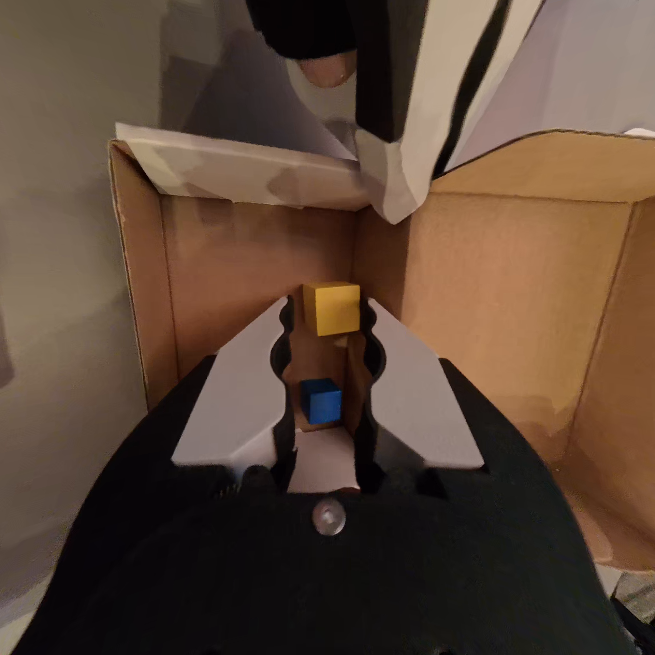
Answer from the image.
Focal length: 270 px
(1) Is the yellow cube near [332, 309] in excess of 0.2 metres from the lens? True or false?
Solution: False.
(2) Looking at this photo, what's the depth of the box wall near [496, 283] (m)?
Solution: 0.128 metres.
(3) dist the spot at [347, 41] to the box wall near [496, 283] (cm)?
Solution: 10.8 centimetres.
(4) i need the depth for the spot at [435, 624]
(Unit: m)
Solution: 0.038 metres.
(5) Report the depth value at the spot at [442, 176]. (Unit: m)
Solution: 0.100 metres.
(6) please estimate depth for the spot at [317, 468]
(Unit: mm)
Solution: 158 millimetres.
